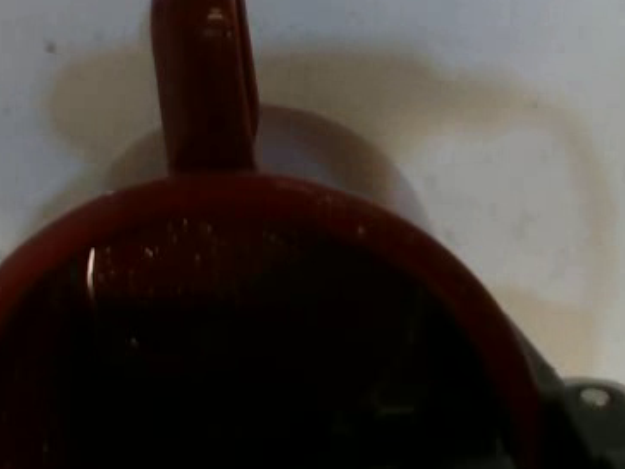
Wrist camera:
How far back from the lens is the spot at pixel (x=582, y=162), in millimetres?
It's 253 millimetres away.
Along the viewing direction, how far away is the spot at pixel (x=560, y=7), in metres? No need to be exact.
0.24 metres, roughly.
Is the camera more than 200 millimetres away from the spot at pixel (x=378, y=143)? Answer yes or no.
yes
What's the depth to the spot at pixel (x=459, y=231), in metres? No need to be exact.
Looks like 0.26 metres.
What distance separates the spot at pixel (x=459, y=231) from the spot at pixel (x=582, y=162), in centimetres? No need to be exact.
3 centimetres
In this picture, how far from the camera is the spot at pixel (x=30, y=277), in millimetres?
147 millimetres, roughly.
